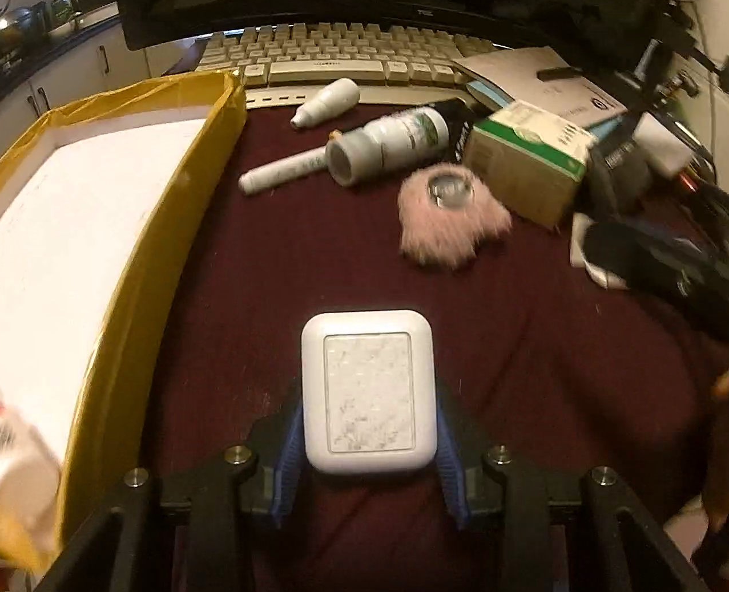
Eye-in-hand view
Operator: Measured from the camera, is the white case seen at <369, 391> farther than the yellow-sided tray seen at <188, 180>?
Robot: no
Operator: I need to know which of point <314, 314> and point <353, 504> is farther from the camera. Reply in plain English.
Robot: That would be point <314, 314>.
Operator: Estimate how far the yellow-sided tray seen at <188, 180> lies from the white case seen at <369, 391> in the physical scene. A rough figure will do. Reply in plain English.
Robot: Straight line: 0.13 meters.
